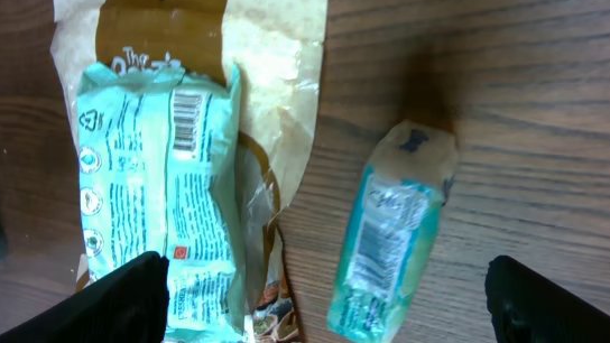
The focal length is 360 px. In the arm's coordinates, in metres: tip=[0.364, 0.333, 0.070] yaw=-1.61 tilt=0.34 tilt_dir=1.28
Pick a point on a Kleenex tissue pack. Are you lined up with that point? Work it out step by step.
Kleenex tissue pack: pixel (390, 233)
Spot straight below the gripper: (359, 226)
Error right in the picture ≈ 0.011 m
Error up in the picture ≈ 0.001 m
Picture right, in the arm's axes = (cos(yaw), sin(yaw)) = (cos(-1.61), sin(-1.61)) = (-0.039, -0.999)
Picture up, in the arm's axes = (-sin(yaw), cos(yaw)) = (0.999, -0.039)
Move = error right * picture right + error up * picture up = 0.011 * (-0.039, -0.999) + 0.001 * (0.999, -0.039) = (0.001, -0.011) m
Target = tip + move = (0.364, 0.333) + (0.001, -0.011) = (0.365, 0.322) m
Distance to move = sqrt(0.001^2 + (-0.011)^2) = 0.011 m
Lined up (within 0.02 m)? 0.011 < 0.02, so yes
